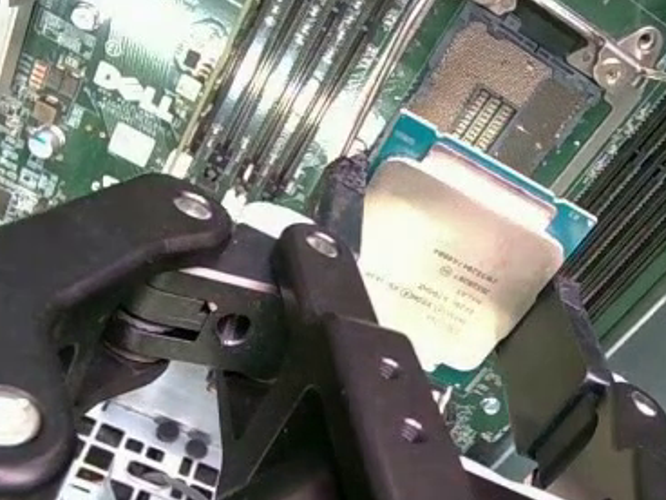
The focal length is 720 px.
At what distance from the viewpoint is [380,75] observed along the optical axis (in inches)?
8.90

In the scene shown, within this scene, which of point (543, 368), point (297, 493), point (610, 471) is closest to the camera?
point (297, 493)

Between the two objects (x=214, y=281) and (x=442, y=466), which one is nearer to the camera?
(x=442, y=466)

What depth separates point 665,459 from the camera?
0.10m

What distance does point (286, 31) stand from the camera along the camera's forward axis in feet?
0.73

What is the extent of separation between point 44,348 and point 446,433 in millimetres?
44

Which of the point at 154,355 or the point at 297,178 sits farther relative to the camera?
the point at 297,178

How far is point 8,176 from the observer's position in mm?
259

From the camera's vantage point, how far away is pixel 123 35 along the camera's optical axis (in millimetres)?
230

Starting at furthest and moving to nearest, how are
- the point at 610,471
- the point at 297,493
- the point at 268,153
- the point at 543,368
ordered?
the point at 268,153 > the point at 543,368 > the point at 610,471 > the point at 297,493

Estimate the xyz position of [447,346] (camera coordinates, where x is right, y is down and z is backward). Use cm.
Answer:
(2.6, 2.2, -15.8)

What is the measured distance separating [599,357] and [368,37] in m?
0.13

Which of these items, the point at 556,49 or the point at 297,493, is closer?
the point at 297,493

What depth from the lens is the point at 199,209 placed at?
110 millimetres

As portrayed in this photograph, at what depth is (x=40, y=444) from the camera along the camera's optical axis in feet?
0.21

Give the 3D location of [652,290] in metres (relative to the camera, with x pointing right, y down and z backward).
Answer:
(0.118, 0.015, -0.256)

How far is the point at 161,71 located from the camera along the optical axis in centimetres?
23.5

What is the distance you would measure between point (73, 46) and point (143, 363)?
0.16m

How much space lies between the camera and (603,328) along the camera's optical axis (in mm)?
266

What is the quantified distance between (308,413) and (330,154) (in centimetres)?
16.0

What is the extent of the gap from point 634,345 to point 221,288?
19.9 centimetres

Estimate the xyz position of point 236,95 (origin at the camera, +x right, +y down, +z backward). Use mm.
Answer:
(-30, -48, -233)
